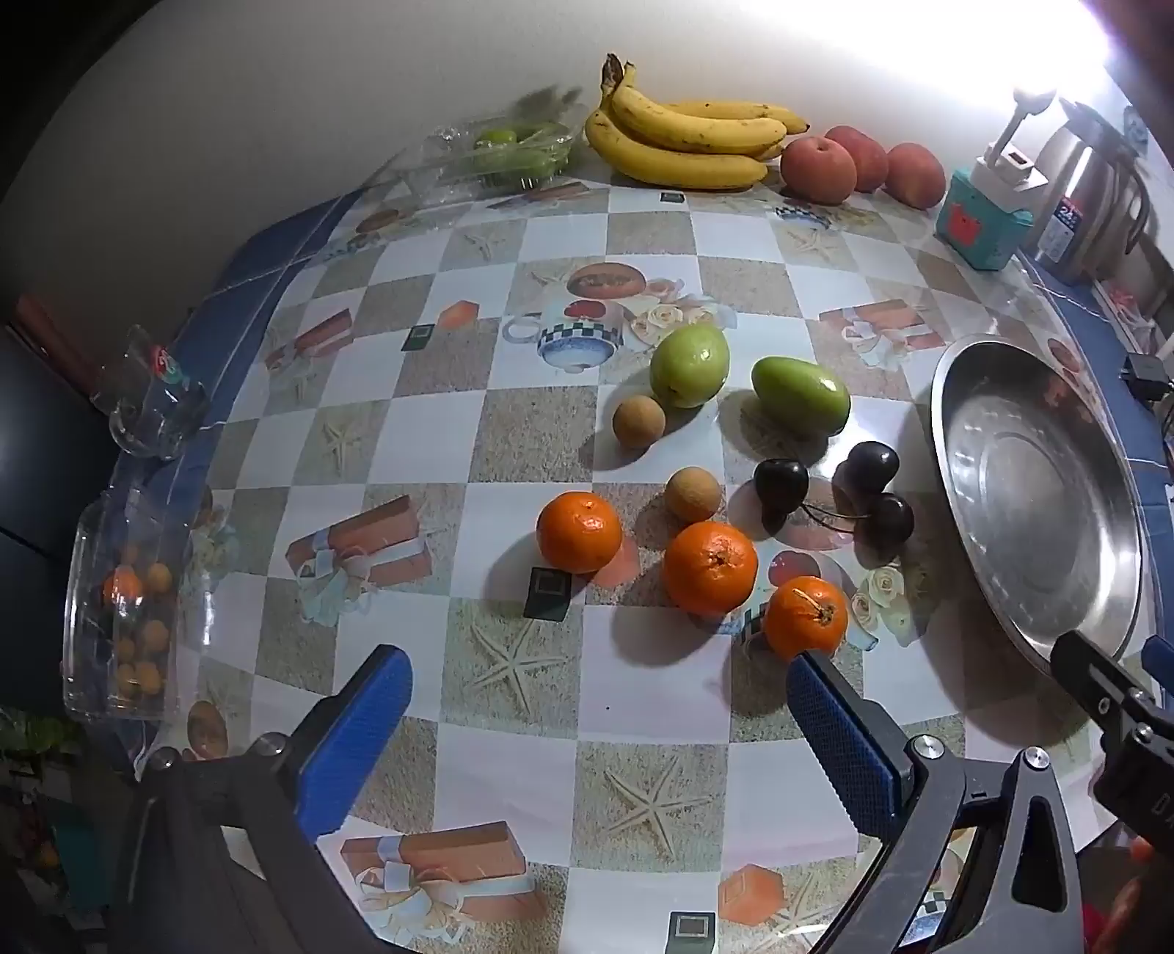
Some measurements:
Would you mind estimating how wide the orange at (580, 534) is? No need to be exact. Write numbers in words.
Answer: four centimetres
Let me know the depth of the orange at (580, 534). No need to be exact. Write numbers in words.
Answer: nineteen centimetres
